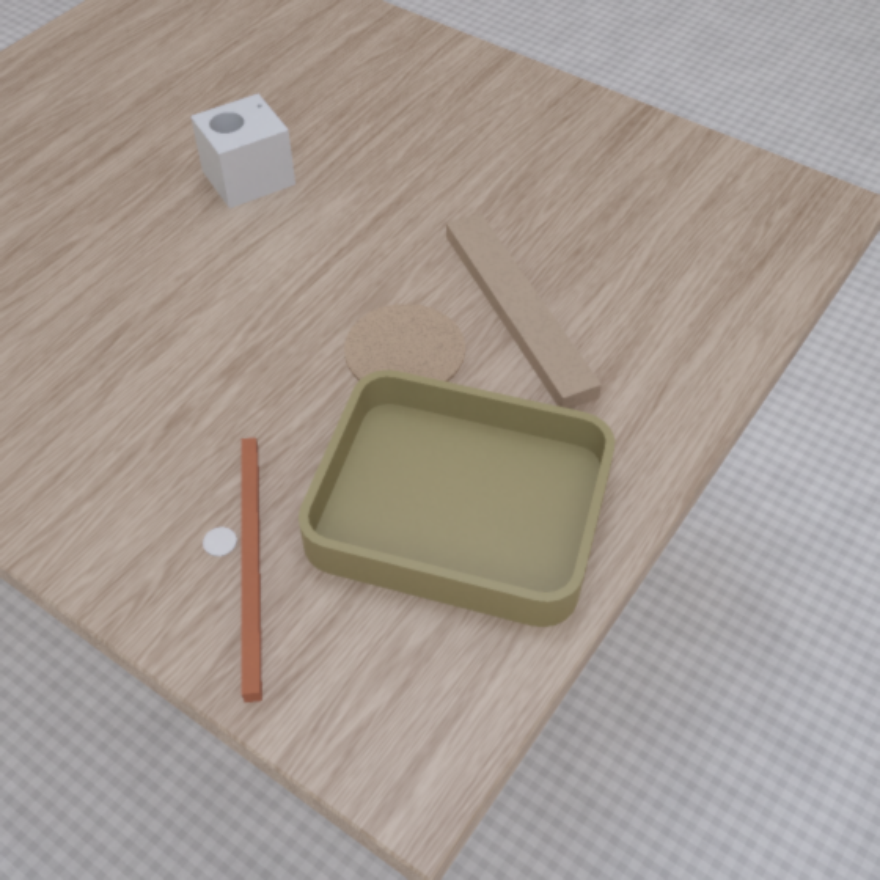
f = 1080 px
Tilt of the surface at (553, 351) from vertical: 90°
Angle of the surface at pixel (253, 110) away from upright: 90°
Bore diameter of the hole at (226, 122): 32mm
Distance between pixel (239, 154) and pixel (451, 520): 409mm
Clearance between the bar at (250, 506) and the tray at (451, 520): 31mm
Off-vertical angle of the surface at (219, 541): 90°
